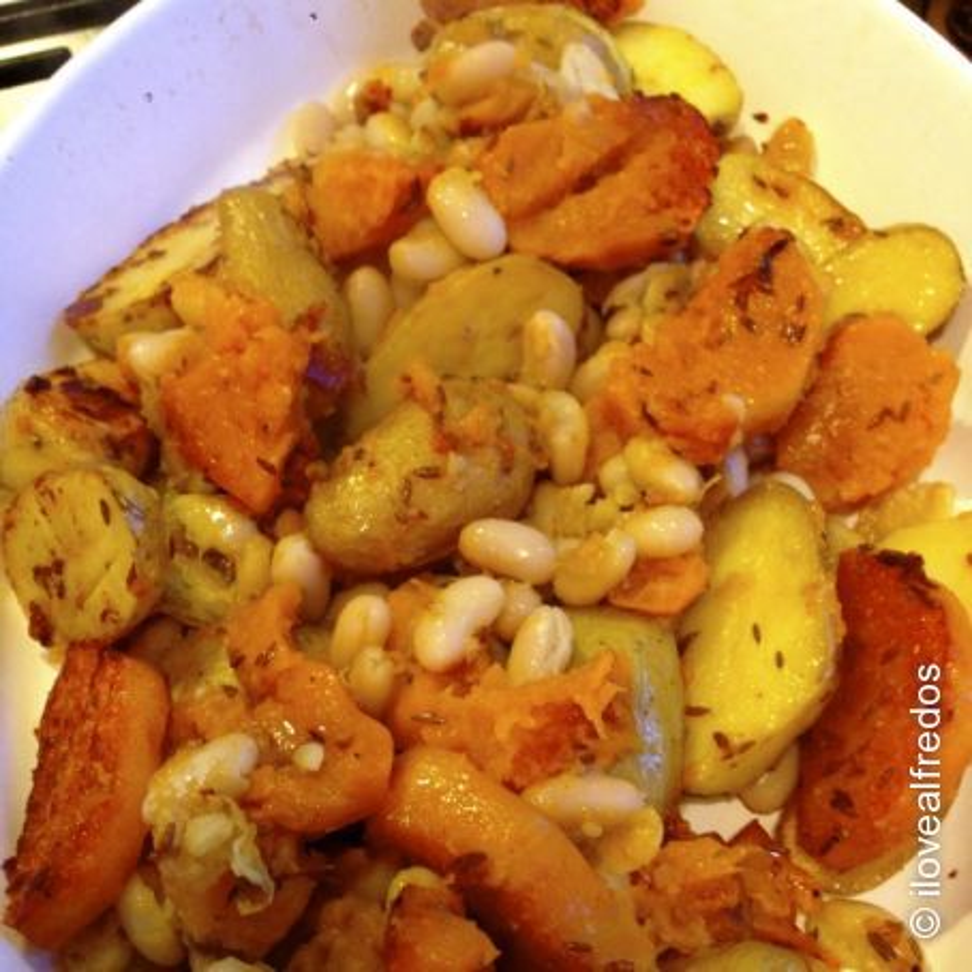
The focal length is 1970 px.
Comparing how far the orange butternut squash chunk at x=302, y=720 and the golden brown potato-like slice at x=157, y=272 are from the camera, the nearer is the orange butternut squash chunk.
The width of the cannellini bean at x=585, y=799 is 0.8 centimeters.
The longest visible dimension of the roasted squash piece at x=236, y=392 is 3.6 centimeters.
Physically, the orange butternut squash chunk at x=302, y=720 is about 3.5 centimeters in length.
